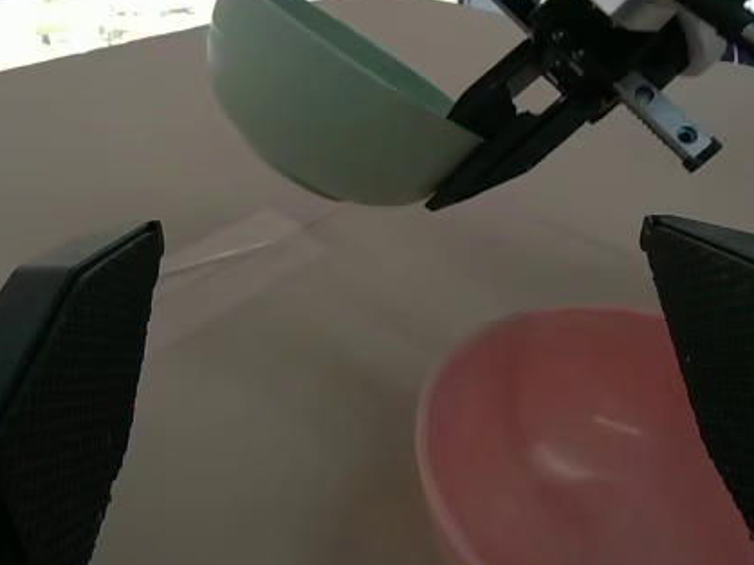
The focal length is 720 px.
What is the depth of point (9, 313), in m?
0.070
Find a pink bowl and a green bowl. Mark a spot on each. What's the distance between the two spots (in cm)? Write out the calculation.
Pink bowl: pixel (578, 497), depth ≈ 25.0 cm
Green bowl: pixel (329, 109), depth ≈ 24.6 cm
Offset in the image plane ≈ 16.2 cm
Depth offset = 25.0 - 24.6 = 0.4 cm
Total distance = √(offset in the image plane² + depth offset²) = √(16.2² + 0.4²) = 16.2 cm
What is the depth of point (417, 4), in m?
0.919
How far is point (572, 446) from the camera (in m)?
0.265
